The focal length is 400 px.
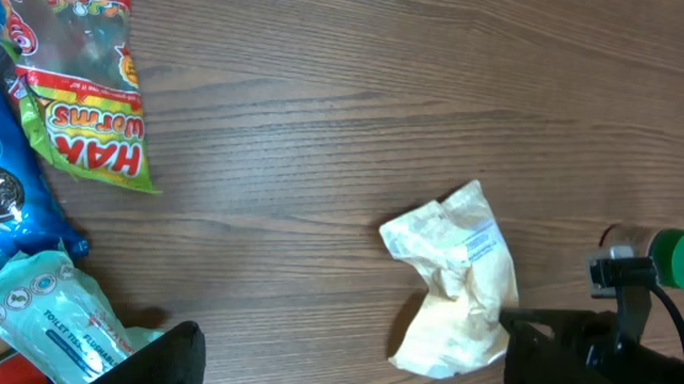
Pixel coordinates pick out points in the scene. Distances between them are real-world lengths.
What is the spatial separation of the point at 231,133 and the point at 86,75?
11.2 centimetres

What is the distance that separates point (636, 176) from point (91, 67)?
617 millimetres

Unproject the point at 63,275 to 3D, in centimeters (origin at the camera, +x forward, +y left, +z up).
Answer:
(26.4, 18.4, -5.5)

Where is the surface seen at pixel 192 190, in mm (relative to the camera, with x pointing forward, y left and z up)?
(335, 123, 1)

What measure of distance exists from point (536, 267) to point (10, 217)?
49.5 centimetres

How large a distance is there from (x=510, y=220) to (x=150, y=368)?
1.445ft

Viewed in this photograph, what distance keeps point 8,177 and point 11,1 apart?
0.355ft

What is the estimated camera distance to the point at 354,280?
0.385 metres

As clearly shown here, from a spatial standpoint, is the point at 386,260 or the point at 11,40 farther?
the point at 386,260

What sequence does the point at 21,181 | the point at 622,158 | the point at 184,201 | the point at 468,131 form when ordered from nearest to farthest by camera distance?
the point at 21,181
the point at 184,201
the point at 468,131
the point at 622,158

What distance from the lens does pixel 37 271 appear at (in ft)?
0.860

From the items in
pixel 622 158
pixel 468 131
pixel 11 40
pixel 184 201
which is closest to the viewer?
pixel 11 40

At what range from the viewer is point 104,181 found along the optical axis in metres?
0.312

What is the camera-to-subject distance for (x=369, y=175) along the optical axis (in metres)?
0.389

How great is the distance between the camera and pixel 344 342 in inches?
15.03

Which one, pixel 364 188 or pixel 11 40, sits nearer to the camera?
pixel 11 40

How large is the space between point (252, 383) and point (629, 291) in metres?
0.319

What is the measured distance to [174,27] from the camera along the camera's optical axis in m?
0.330

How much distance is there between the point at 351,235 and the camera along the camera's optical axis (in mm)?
384

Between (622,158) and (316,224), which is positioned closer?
(316,224)

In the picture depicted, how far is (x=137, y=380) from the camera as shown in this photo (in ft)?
0.223

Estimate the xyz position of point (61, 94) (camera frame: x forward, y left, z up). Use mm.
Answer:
(246, 170, 59)

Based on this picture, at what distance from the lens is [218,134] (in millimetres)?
342
